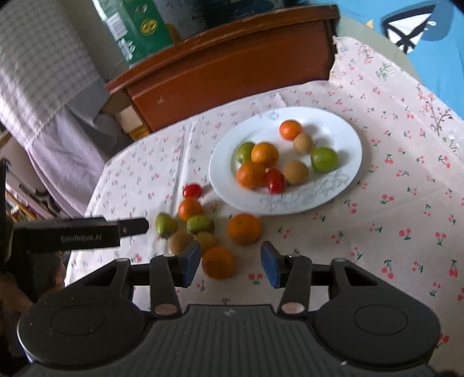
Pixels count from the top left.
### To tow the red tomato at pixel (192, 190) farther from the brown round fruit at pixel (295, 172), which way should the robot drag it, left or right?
Left.

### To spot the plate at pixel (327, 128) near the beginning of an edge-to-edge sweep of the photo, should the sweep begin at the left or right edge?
Right.

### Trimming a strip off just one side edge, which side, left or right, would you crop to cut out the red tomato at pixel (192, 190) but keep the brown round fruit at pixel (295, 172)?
Left.

